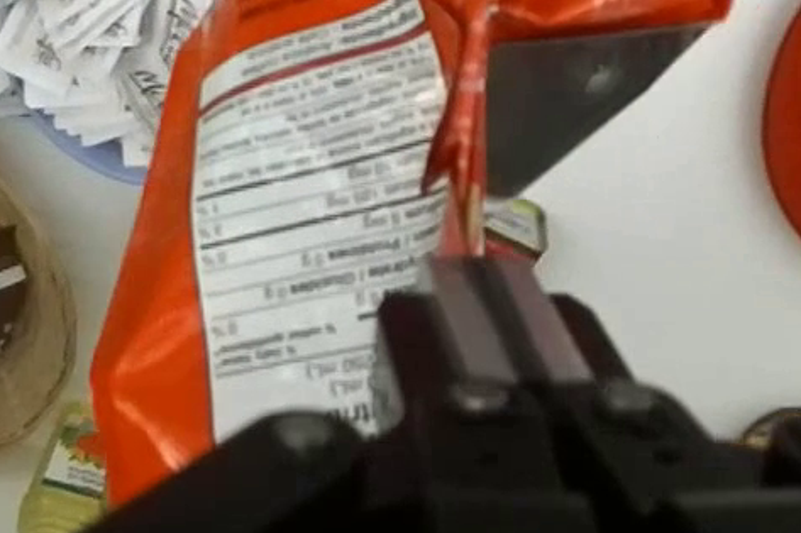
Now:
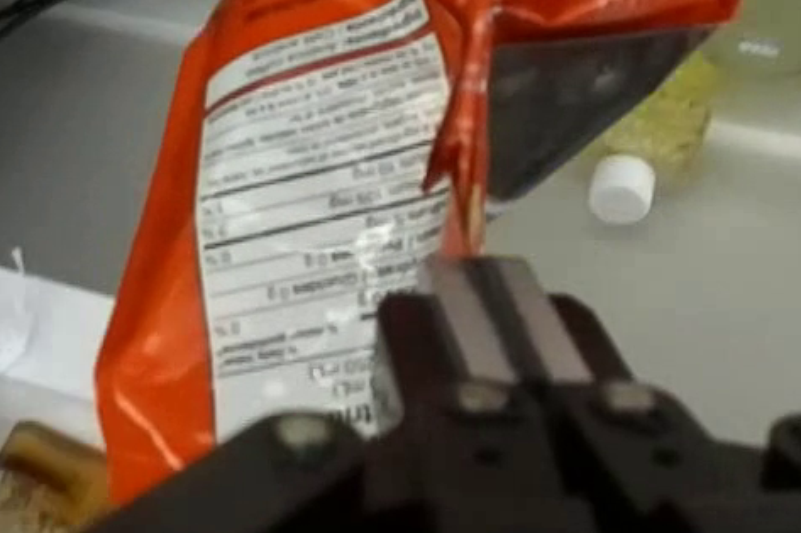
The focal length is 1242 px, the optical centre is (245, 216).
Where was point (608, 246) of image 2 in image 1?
out of view
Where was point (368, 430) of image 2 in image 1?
moved
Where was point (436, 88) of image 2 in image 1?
moved
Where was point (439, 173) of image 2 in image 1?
moved
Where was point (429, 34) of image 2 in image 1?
moved
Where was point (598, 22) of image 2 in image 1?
moved
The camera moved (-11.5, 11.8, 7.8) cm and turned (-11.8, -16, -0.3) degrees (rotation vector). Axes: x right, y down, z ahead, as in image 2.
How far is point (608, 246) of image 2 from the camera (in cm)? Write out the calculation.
Same point in image 1: out of view, so can't triangulate
Depth ≈ 67.6 cm
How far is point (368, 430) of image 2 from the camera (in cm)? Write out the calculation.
Same point in image 1: it moved, so can't triangulate
Depth ≈ 18.3 cm
